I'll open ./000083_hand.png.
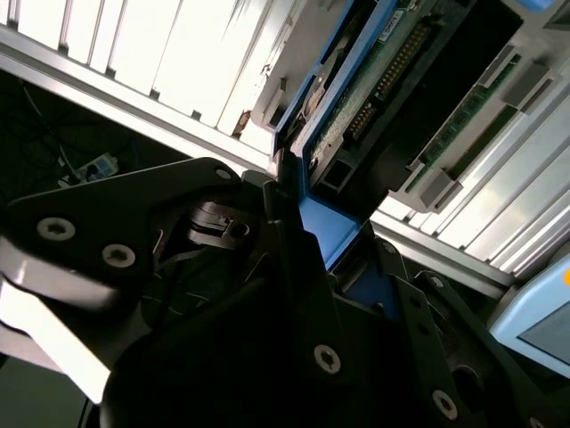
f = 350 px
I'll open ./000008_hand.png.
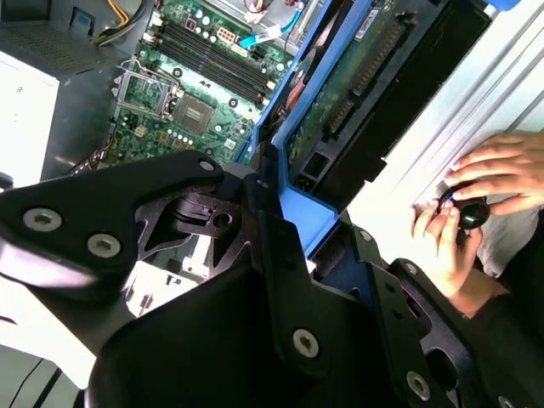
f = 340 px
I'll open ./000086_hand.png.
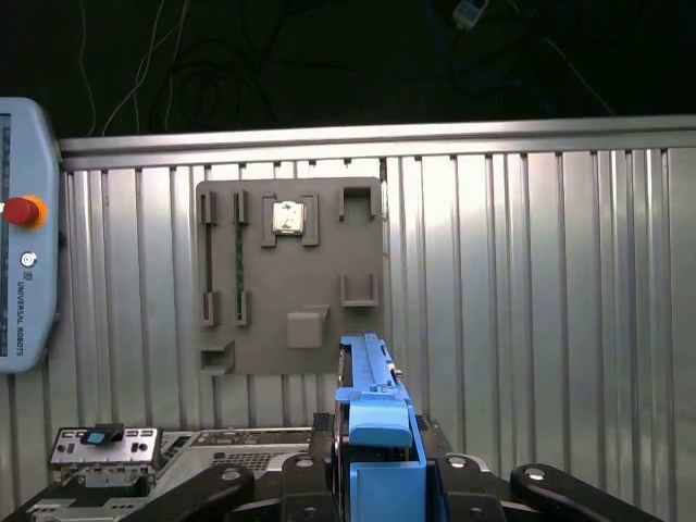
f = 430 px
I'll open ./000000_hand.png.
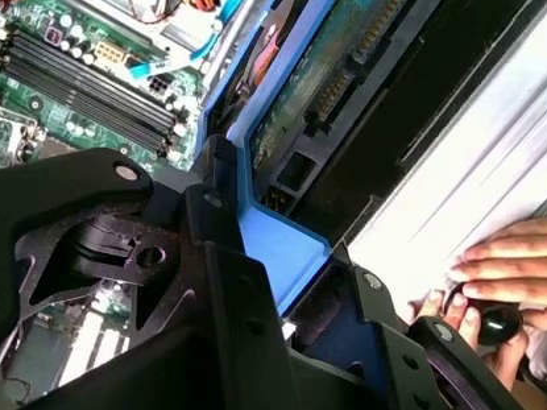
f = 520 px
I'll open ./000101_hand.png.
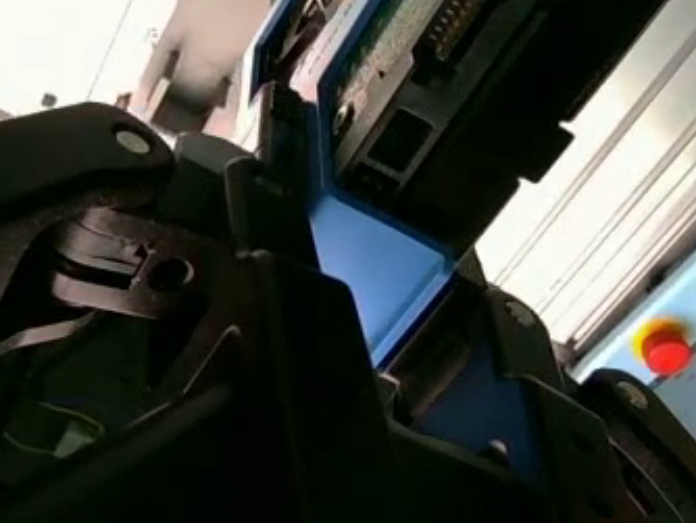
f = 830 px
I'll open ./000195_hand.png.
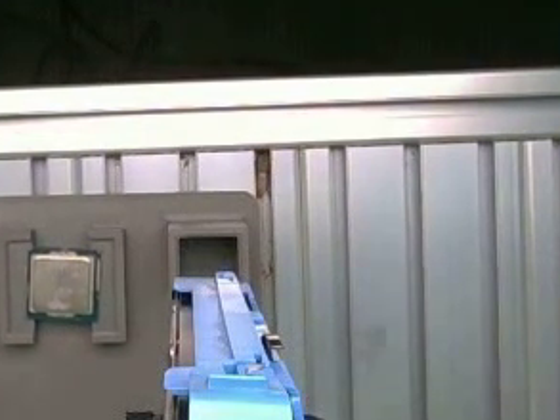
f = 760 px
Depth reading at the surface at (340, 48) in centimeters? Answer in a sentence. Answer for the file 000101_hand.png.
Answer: The scene depth at the surface at (340, 48) is 16.0 centimetres.
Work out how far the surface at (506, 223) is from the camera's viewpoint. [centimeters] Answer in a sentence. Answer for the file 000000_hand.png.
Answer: The surface at (506, 223) lies at roughly 47.7 centimetres from the camera.
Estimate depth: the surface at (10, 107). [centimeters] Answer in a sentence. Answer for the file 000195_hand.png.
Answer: The scene depth at the surface at (10, 107) is 38.8 centimetres.
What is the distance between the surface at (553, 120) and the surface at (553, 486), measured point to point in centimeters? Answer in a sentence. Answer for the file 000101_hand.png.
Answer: The distance of the surface at (553, 120) from the surface at (553, 486) is about 5.7 centimetres.
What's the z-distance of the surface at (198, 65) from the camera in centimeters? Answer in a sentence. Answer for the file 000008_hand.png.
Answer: The z-distance from the camera to the surface at (198, 65) is 39.0 centimetres.
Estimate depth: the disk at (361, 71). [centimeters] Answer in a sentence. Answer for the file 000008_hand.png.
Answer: The disk at (361, 71) has a depth from the camera of 12.0 centimetres.
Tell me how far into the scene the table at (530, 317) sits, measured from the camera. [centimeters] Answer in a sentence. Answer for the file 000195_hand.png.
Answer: Measured from the camera, the table at (530, 317) is 43.2 centimetres away.
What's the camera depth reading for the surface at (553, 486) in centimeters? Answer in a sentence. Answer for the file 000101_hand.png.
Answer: Relative to the camera, the surface at (553, 486) sits at a depth of 9.3 centimetres.
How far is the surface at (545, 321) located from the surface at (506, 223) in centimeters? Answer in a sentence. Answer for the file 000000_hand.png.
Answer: The real-world distance between the surface at (545, 321) and the surface at (506, 223) is approximately 8.9 centimetres.
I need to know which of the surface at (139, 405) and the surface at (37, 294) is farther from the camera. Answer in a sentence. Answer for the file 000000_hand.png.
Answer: Between the surface at (139, 405) and the surface at (37, 294), the more distant from the lens is the surface at (37, 294).
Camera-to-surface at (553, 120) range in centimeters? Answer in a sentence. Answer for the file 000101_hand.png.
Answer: The surface at (553, 120) sits 12.6 centimetres from the camera.
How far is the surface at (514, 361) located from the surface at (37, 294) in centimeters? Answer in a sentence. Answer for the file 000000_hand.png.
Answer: The segment joining the surface at (514, 361) and the surface at (37, 294) has a length of 48.9 centimetres.
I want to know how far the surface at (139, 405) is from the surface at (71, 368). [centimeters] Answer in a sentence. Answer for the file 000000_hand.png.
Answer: The surface at (139, 405) and the surface at (71, 368) are 39.2 centimetres apart.
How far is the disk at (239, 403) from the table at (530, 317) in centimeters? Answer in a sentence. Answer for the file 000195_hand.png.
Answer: Taking depth into account, the disk at (239, 403) and the table at (530, 317) are 33.0 centimetres apart.
